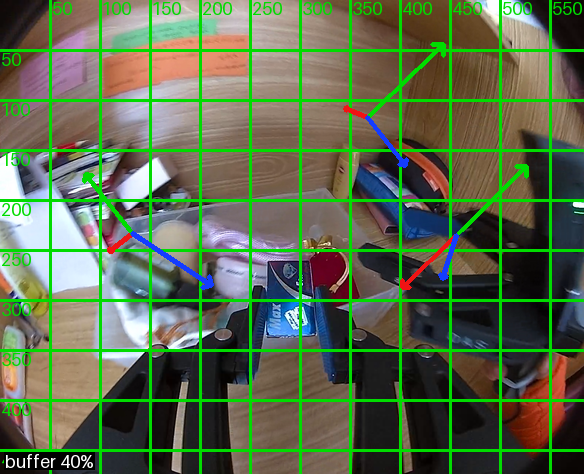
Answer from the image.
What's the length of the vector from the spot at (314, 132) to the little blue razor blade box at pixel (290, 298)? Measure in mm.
About 310 mm

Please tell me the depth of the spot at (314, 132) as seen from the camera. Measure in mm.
About 345 mm

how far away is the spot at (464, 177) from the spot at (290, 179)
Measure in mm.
About 310 mm

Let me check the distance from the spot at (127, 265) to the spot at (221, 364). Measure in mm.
About 129 mm

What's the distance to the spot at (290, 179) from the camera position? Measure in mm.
About 387 mm

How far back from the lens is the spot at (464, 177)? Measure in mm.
About 286 mm

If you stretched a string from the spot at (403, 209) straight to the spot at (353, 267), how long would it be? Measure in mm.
About 133 mm

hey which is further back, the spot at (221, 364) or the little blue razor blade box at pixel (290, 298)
The little blue razor blade box at pixel (290, 298)

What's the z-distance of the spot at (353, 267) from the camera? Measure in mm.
About 245 mm

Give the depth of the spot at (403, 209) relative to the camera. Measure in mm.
About 301 mm

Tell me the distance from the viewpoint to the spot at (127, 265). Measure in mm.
About 138 mm

